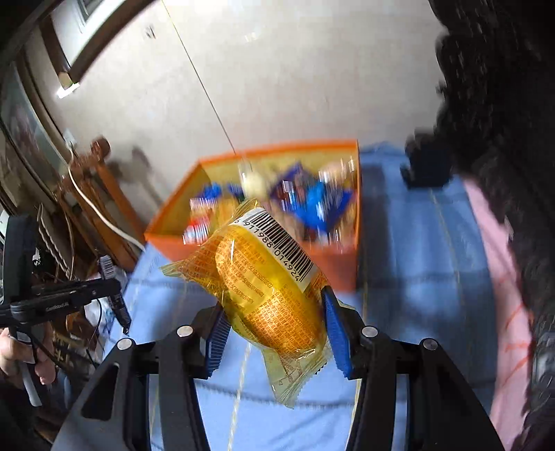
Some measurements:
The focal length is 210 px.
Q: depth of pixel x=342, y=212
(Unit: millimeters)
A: 301
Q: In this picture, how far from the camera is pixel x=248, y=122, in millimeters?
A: 416
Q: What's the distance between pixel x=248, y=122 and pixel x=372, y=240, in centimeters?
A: 34.7
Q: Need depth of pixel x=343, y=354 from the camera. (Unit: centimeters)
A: 6.8
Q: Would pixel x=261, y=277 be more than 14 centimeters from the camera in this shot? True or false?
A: False.
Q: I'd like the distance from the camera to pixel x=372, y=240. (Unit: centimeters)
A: 31.8
